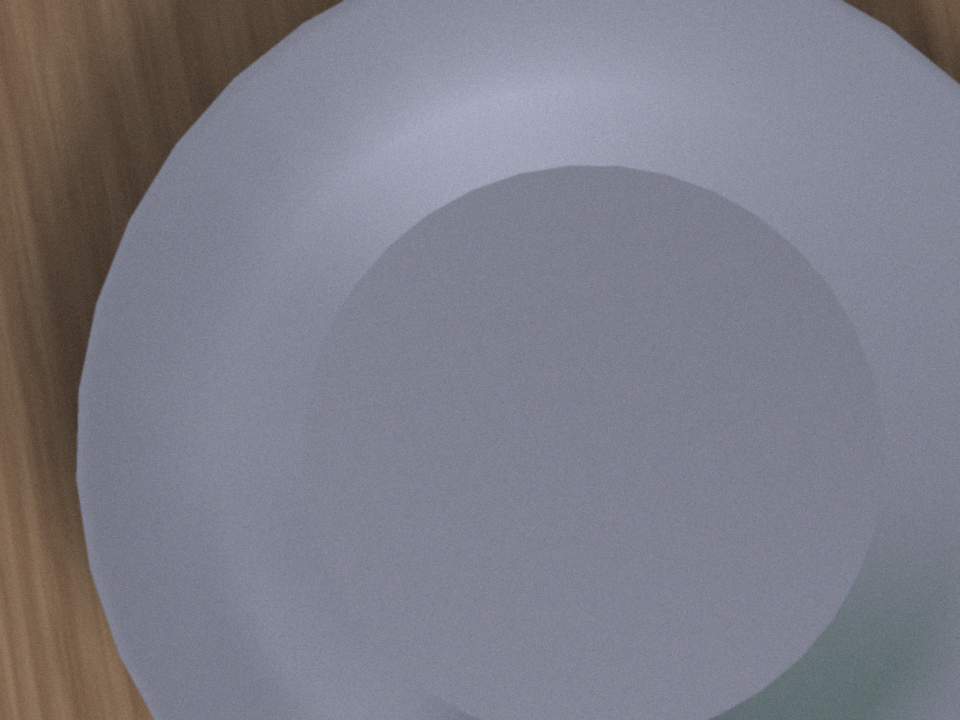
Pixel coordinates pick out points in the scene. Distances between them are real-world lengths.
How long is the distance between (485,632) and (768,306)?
3.96 inches

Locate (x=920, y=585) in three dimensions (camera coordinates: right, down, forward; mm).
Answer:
(101, 51, 775)

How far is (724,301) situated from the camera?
791 millimetres

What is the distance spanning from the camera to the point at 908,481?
78.2cm

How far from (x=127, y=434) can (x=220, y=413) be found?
0.076 feet

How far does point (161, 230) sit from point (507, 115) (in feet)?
0.281

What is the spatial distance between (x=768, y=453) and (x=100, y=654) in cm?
16.1

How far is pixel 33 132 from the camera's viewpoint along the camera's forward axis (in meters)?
0.801

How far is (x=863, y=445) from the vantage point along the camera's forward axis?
785mm

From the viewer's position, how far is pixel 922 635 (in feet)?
2.531

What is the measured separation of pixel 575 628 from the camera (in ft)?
2.553

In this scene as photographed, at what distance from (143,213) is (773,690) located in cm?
18.0

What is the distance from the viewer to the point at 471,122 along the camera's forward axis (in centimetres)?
79.3

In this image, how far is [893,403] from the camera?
2.578 feet

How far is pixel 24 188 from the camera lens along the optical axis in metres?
0.799

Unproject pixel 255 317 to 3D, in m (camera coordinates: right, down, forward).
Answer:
(-0.052, -0.010, 0.784)

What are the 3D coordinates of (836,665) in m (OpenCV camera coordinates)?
(0.081, 0.070, 0.774)
